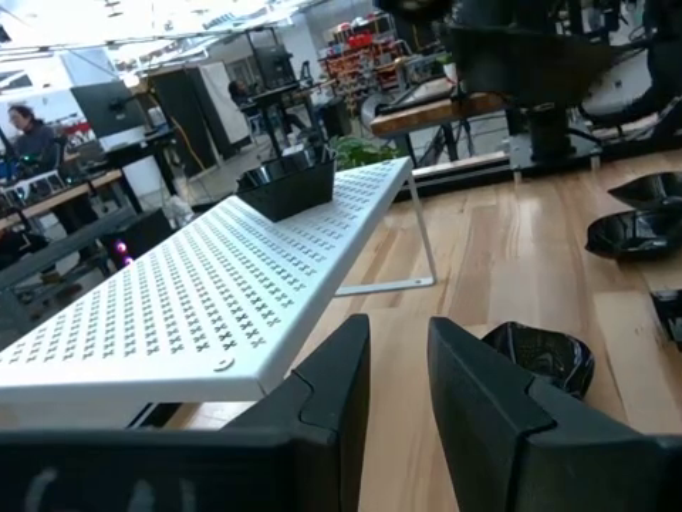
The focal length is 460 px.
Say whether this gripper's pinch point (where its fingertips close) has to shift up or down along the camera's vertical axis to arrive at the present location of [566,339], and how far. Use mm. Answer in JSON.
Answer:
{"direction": "down", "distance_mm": 37}

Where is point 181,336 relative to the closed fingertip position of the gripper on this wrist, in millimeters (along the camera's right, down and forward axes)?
(-106, 26, 156)

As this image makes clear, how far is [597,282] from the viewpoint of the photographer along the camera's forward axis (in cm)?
38.7

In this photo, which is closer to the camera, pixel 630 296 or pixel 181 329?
pixel 181 329

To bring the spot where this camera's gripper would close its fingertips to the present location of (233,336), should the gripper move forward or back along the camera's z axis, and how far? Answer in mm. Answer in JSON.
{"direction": "forward", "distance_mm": 136}

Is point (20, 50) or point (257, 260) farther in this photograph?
point (20, 50)

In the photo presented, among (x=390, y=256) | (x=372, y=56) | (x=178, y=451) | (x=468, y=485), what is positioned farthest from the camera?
(x=372, y=56)

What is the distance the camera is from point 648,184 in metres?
0.473

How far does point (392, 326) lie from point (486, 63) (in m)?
0.238

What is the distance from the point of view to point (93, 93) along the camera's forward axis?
3321 millimetres

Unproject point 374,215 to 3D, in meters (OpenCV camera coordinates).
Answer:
(0.026, -0.031, 0.352)

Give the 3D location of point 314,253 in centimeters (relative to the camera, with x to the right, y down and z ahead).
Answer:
(-1.7, -0.1, 30.9)

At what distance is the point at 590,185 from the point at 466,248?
198mm

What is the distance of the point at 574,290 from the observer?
1.273 ft

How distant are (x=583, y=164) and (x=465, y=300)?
0.361 metres

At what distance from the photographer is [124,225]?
3.226 meters

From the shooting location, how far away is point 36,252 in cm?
298.1

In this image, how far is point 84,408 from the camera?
0.872 feet

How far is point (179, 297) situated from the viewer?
315 mm

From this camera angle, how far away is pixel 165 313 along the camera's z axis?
0.983ft

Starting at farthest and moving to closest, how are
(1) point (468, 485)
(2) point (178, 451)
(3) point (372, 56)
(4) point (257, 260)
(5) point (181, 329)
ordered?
1. (3) point (372, 56)
2. (4) point (257, 260)
3. (5) point (181, 329)
4. (1) point (468, 485)
5. (2) point (178, 451)

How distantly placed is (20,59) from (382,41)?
292.7cm

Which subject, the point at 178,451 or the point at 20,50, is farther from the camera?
the point at 20,50

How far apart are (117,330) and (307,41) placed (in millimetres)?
4503

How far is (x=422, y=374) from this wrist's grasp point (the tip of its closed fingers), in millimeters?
264

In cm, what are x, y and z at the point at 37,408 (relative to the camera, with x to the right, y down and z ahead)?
(-18.2, 9.2, 28.2)
